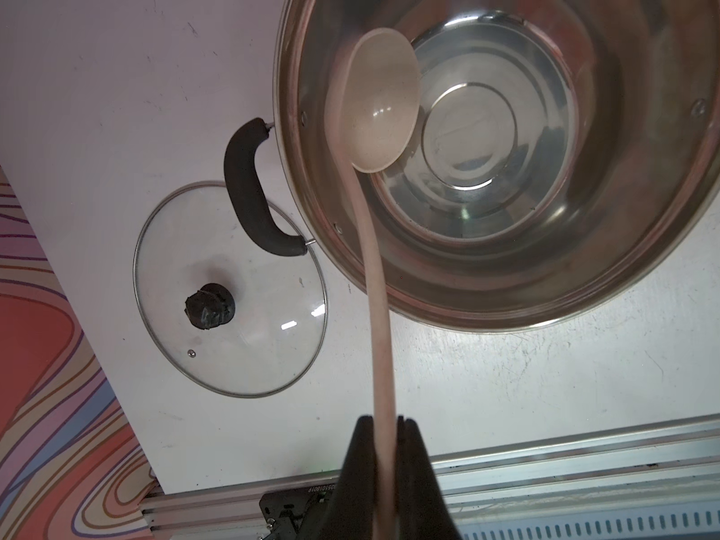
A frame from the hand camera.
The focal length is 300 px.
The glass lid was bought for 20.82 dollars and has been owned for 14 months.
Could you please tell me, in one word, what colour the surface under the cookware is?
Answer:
White
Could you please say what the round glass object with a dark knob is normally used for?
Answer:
Covering a pot or pan
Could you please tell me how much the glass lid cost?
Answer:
20.82 dollars
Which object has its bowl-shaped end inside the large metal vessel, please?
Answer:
The ladle
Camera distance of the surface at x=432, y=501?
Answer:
6.3 centimeters
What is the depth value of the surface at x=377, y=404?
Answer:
9.3 centimeters
